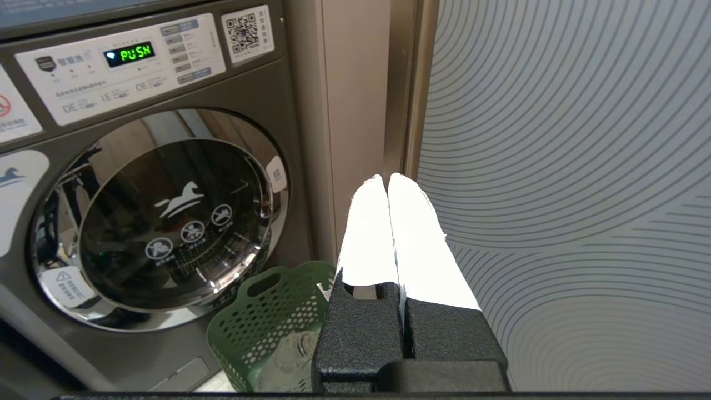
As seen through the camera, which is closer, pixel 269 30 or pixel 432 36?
pixel 432 36

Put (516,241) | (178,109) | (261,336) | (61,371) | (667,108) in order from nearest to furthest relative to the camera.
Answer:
1. (667,108)
2. (516,241)
3. (178,109)
4. (61,371)
5. (261,336)

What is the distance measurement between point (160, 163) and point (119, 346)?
1.421ft

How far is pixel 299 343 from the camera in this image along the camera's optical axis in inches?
40.79

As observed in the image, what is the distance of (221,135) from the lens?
73.7 centimetres

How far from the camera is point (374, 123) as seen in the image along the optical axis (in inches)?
41.02

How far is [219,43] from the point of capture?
643 mm

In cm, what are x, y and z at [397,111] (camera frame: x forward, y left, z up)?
(57.6, -6.4, 14.3)

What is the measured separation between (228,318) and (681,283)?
90.0 cm

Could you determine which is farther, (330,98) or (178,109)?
(330,98)

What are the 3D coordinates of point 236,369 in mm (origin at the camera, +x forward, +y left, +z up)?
(1012, 340, -474)

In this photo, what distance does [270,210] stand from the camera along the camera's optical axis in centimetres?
92.6

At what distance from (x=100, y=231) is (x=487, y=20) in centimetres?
71.6

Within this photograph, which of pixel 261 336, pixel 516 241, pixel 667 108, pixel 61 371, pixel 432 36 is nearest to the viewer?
pixel 667 108

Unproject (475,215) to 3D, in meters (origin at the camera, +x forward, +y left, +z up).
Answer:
(0.593, -0.193, -0.024)

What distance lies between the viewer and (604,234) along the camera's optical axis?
0.47m

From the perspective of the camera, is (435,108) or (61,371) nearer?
(435,108)

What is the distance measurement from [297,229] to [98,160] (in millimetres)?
533

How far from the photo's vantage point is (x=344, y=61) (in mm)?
848

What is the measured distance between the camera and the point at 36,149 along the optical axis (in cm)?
52.5

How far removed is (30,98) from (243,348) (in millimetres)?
780

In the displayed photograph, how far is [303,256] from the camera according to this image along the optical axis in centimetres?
111.3

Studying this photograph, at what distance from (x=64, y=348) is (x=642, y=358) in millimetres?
1018
